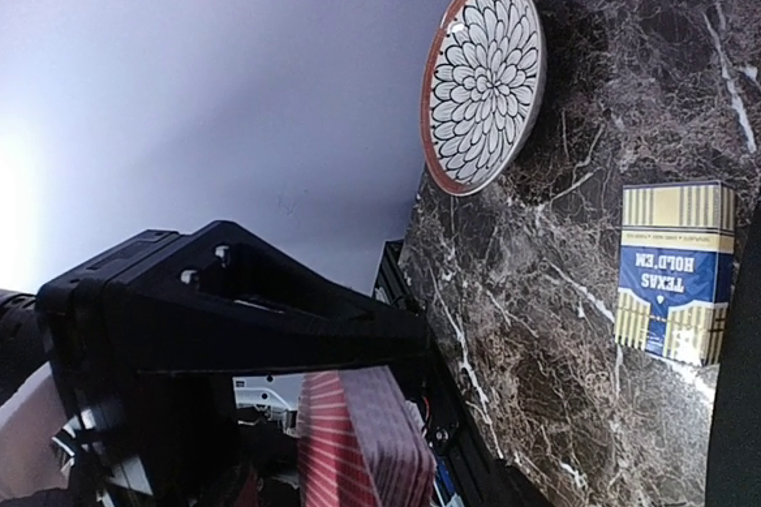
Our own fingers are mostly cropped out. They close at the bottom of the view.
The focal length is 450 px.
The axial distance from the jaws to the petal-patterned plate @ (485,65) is 0.36 metres.
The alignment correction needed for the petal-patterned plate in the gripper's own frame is 0.11 metres to the right and 0.09 metres up.
